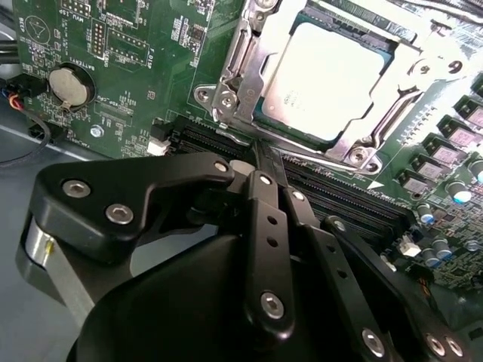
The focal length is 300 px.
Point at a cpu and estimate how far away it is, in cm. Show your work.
Position in the image: (332, 75)
Opposite edges: (301, 131), (346, 37)
Span in the image = √((346 - 301)² + (131 - 37)²) = 104 px
Physical span ≈ 4.3 cm
Depth = focal length · physical span / span in the image = 300 · 4.3 / 104 = 12.4 cm
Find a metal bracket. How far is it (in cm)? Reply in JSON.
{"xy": [235, 68], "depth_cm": 13.2}
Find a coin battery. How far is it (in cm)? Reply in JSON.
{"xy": [69, 84], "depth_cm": 15.1}
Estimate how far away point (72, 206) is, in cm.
6.8
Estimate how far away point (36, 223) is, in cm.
7.2
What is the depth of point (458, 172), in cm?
15.1
